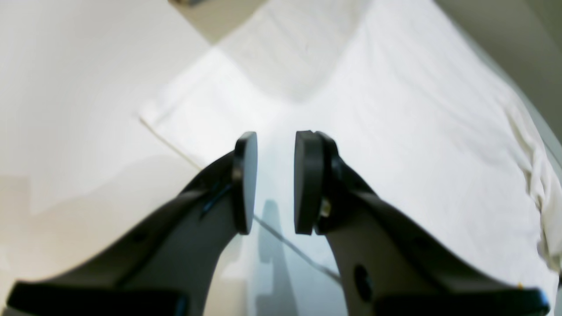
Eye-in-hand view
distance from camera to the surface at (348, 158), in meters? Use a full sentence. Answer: From the viewpoint of this photo, the surface at (348, 158) is 0.253 meters away.
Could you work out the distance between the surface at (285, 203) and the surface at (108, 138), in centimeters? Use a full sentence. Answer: The distance separating the surface at (285, 203) and the surface at (108, 138) is roughly 14.5 centimeters.
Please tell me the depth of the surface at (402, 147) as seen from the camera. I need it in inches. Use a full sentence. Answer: In camera coordinates, the surface at (402, 147) has a depth of 11.4 inches.
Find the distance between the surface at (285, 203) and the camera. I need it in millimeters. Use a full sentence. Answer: From where the picture was taken, the surface at (285, 203) is about 213 millimeters away.
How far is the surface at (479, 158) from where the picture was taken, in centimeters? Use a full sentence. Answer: The range from the camera to the surface at (479, 158) is 34.2 centimeters.
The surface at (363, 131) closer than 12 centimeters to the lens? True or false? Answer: false
